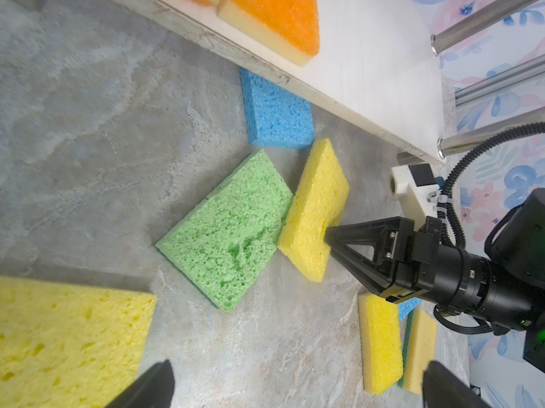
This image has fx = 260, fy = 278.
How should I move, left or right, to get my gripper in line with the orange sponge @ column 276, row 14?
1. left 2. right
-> 1.
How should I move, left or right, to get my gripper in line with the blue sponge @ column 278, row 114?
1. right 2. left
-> 2.
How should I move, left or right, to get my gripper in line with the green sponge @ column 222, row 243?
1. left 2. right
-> 1.
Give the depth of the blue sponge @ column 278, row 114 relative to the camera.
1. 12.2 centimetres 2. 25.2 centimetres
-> 2.
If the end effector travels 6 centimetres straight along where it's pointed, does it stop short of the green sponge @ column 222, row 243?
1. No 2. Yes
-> 2.
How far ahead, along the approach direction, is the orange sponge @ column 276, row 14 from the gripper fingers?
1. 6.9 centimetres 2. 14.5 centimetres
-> 2.
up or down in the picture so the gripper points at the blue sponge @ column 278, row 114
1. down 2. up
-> 2.
